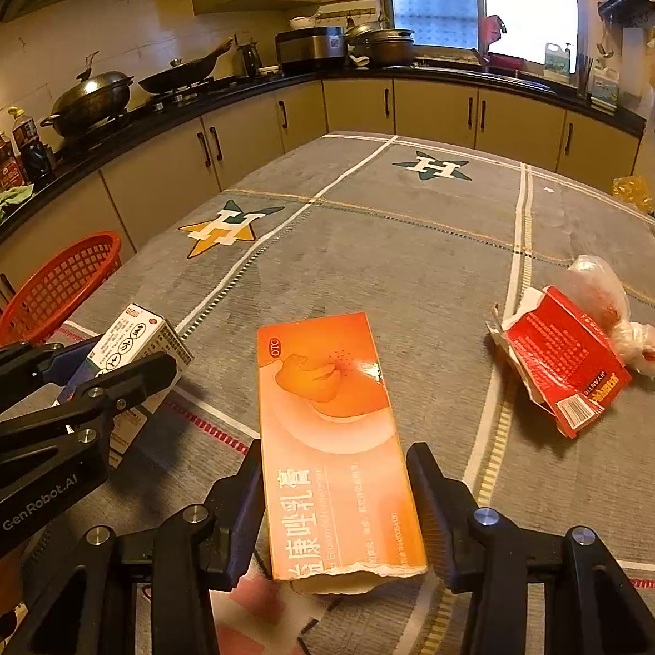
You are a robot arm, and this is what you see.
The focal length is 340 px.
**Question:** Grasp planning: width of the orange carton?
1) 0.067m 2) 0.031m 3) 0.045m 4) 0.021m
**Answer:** 3

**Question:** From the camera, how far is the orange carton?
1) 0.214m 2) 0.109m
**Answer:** 2

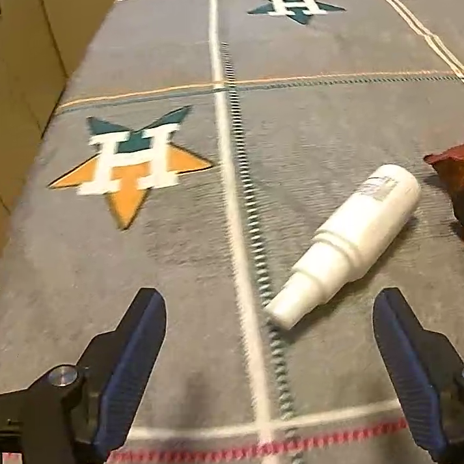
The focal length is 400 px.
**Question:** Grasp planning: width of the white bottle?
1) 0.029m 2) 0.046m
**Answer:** 1

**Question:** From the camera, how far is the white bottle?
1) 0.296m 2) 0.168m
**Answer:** 2

